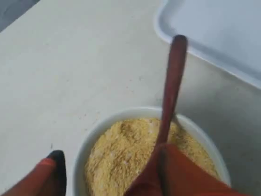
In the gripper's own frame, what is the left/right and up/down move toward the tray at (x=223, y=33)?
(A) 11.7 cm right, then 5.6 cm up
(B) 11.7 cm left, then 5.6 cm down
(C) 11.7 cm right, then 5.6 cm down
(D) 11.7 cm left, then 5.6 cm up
(A) 11.7 cm right, then 5.6 cm up
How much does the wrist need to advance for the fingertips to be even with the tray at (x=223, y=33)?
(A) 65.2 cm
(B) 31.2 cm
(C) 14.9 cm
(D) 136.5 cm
(C) 14.9 cm
